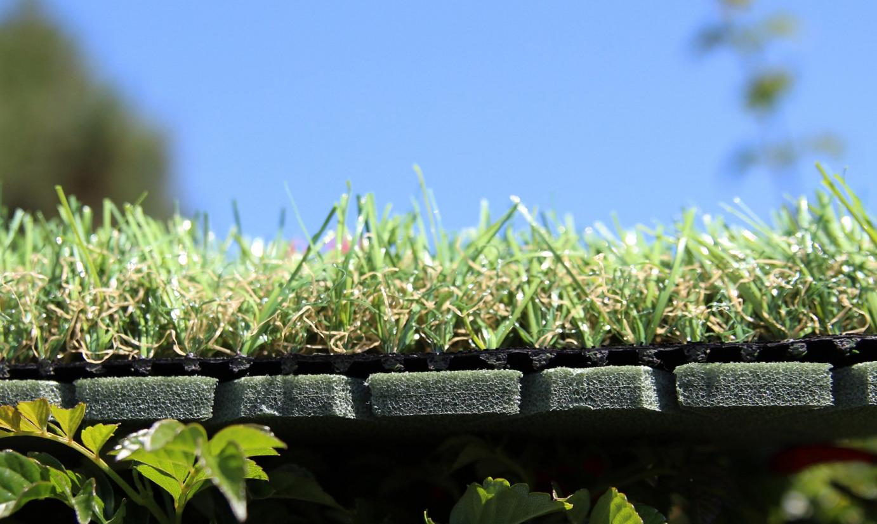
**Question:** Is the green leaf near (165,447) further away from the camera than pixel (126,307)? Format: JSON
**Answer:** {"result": false}

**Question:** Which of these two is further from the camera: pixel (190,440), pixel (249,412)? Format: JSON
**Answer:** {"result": "pixel (249,412)"}

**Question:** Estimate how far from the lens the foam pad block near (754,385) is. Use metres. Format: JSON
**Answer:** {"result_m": 0.315}

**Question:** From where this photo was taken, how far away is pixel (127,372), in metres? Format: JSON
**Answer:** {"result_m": 0.338}

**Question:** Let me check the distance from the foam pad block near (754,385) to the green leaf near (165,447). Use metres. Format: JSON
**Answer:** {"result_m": 0.154}

